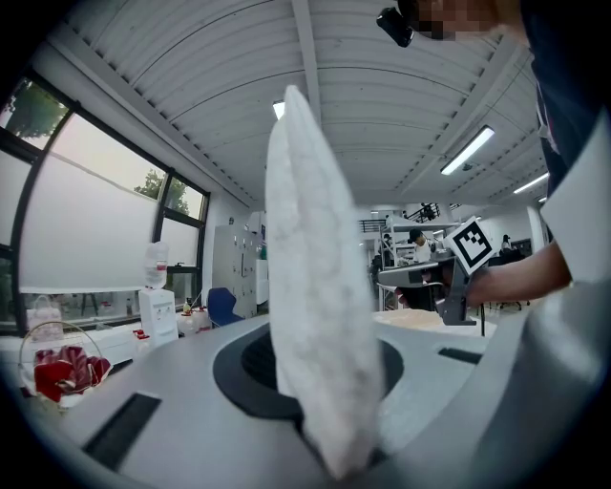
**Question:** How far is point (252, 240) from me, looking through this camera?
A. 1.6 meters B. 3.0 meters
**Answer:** B

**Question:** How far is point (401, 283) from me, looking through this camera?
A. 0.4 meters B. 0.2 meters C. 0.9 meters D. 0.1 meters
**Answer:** B

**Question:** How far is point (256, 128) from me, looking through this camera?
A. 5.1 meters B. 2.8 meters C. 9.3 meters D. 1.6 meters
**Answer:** D

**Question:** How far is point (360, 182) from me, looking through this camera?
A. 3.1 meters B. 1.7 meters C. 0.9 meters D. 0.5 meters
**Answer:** A

